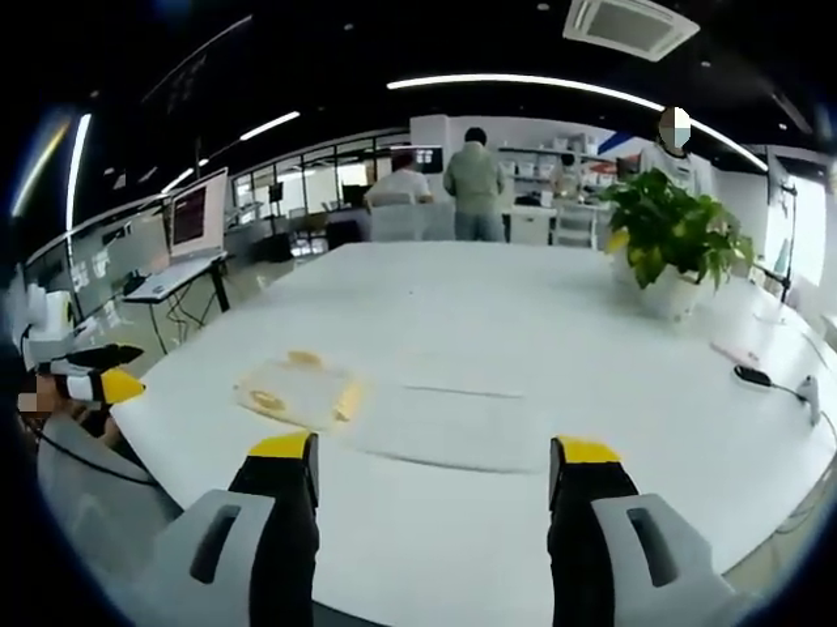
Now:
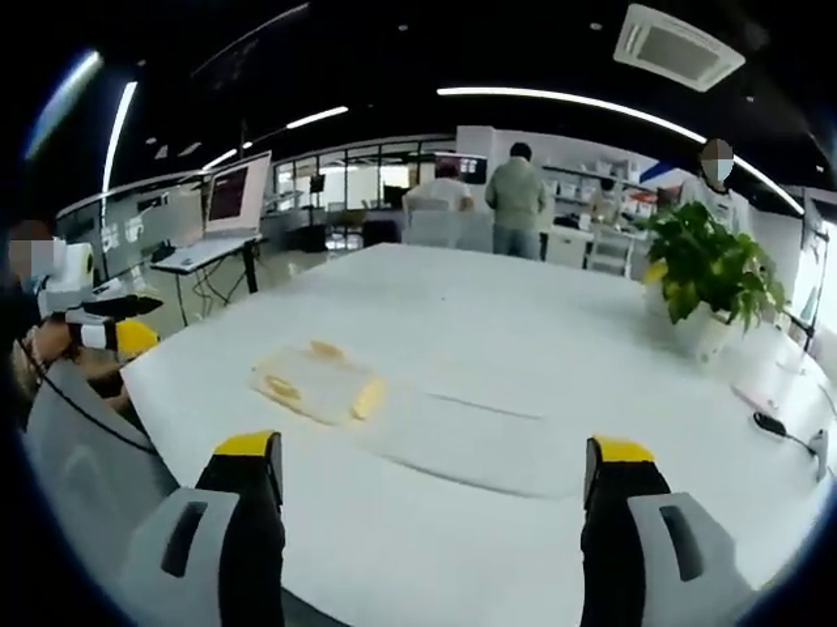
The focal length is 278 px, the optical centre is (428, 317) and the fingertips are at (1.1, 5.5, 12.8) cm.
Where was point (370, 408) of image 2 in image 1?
[352, 409]
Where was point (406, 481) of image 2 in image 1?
[395, 473]
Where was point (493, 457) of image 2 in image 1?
[475, 440]
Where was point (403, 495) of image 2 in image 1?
[394, 487]
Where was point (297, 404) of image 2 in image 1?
[283, 414]
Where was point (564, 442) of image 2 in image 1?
[542, 418]
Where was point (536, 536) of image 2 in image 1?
[527, 511]
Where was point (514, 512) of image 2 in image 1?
[502, 490]
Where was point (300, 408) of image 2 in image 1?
[286, 417]
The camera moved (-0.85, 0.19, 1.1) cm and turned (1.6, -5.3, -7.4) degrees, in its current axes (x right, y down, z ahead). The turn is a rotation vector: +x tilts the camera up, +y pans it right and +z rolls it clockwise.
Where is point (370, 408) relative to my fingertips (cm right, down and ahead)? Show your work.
In image 1: (352, 409)
Lens distortion: small
Without the rotation = (352, 409) rotated by (-1.6, 5.3, 7.4) degrees = (367, 407)
Disparity in x = 367 - 370 = -3 px, too small to triangulate
Depth by eye: about 30.8 cm
Right of the camera: about -6.8 cm
Down from the camera: about 10.7 cm
From the fingertips = (right, down, depth) - fingertips = (-6.8, 10.7, 30.8) - (1.1, 5.5, 12.8) = (-7.9, 5.2, 18.0) cm
Would closing now pinch that exact spot? no
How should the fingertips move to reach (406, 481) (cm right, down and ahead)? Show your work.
In image 1: (395, 473)
Lens distortion: too large to triangulate
Depth by eye: about 22.0 cm
Right of the camera: about -2.0 cm
Down from the camera: about 14.9 cm
From the fingertips = (right, down, depth) - fingertips = (-2.0, 14.9, 22.0) - (1.1, 5.5, 12.8) = (-3.1, 9.4, 9.2) cm
Would closing now pinch that exact spot? no
